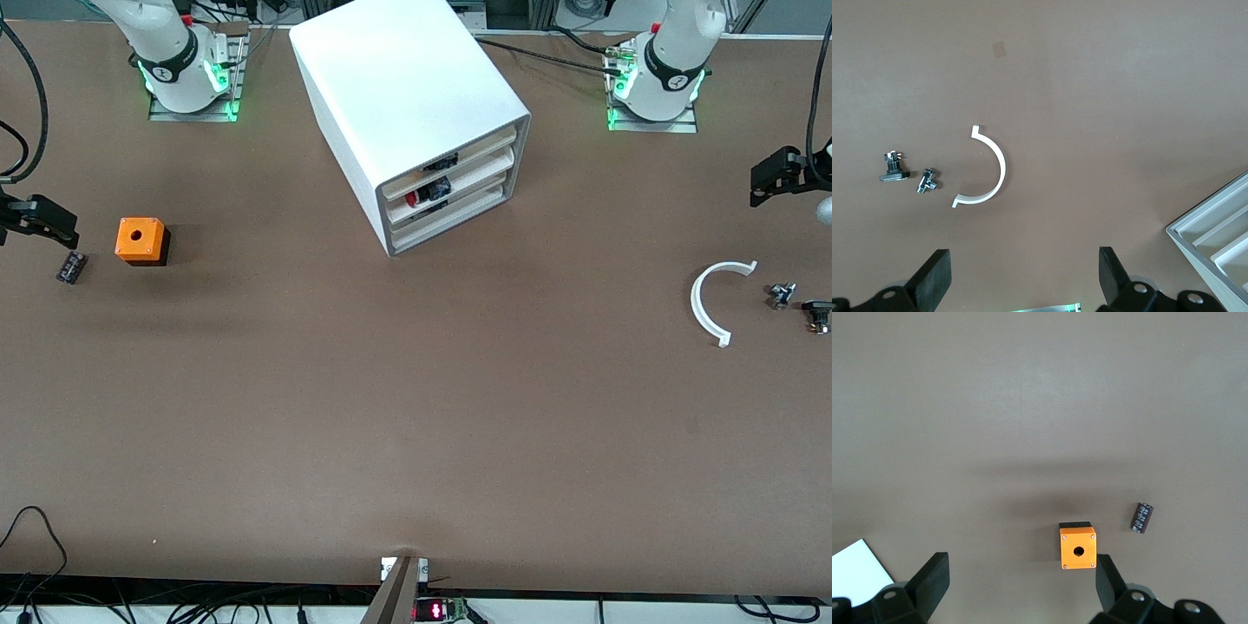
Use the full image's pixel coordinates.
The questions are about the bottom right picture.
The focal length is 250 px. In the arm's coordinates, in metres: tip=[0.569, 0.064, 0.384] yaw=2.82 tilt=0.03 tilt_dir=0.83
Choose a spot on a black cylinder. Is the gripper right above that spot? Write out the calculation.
Black cylinder: pixel (1142, 518)
Spot straight below the gripper: (1037, 470)
Gap right in the image ≈ 0.227 m
Gap up in the image ≈ -0.106 m
Image right, in the arm's axes = (cos(yaw), sin(yaw)) = (cos(2.82), sin(2.82)) = (-0.949, 0.316)
Image up, in the arm's axes = (-sin(yaw), cos(yaw)) = (-0.316, -0.949)
Move = gap right × image right + gap up × image up = 0.227 × (-0.949, 0.316) + (-0.106) × (-0.316, -0.949) = (-0.182, 0.172) m
Target = tip + move = (0.569, 0.064) + (-0.182, 0.172) = (0.387, 0.236) m
Distance to move = √((-0.182)² + 0.172²) = 0.250 m
Lined up (within 0.02 m)? 0.250 ≥ 0.02, so no
